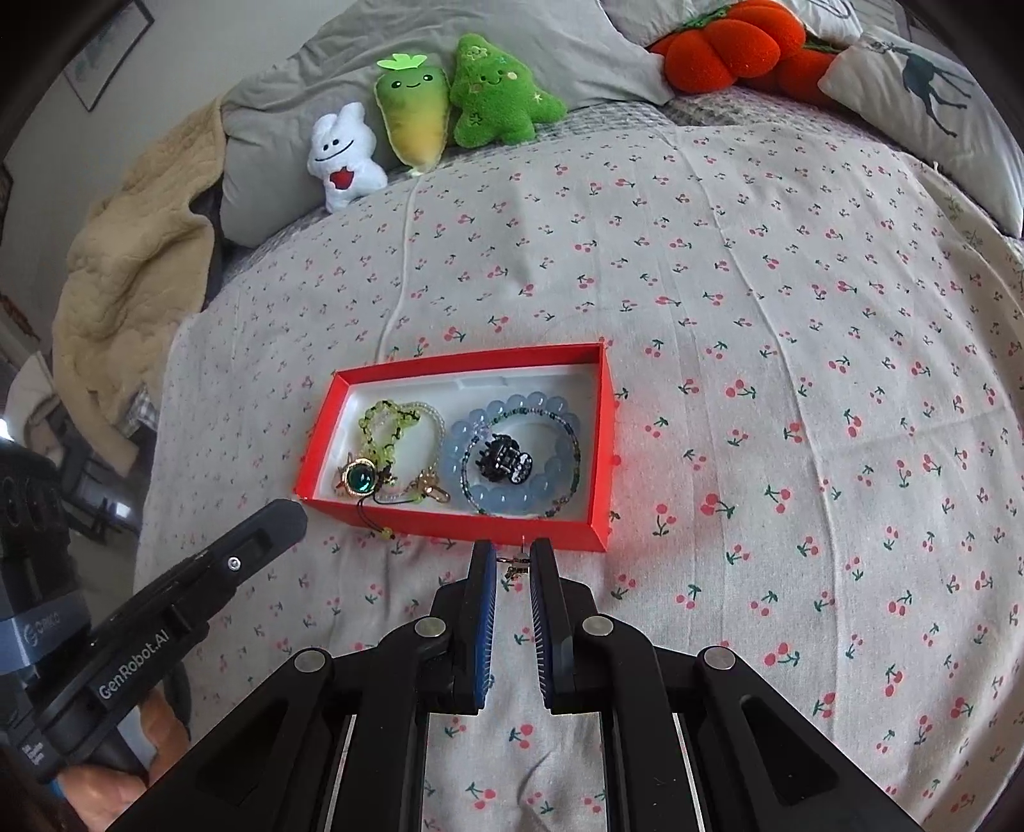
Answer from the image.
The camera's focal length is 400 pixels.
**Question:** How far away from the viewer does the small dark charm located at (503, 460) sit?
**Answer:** Depth: 0.189 m.

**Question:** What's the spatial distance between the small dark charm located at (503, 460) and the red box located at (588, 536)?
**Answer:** That's roughly 0.054 m.

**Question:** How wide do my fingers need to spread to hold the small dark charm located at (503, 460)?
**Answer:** 0.025 m wide.

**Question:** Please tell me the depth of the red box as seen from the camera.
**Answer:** 0.167 m or so.

